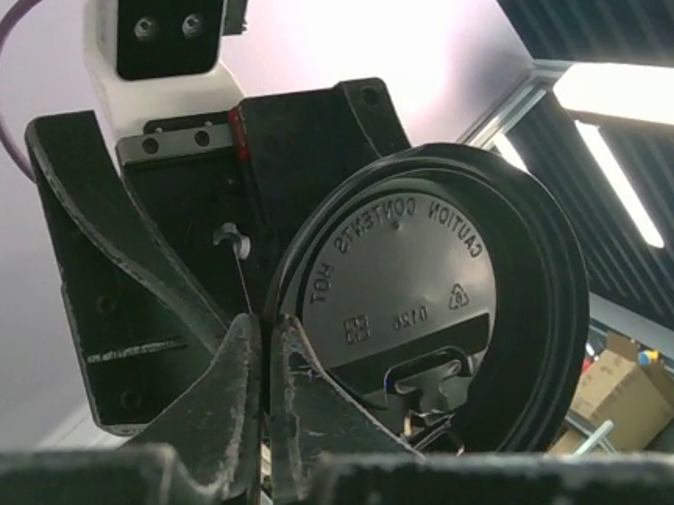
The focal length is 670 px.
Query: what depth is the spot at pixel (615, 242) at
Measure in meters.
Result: Roughly 3.642 m
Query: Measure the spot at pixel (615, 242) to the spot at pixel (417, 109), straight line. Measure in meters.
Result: Roughly 3.046 m
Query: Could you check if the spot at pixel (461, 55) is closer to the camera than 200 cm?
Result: Yes
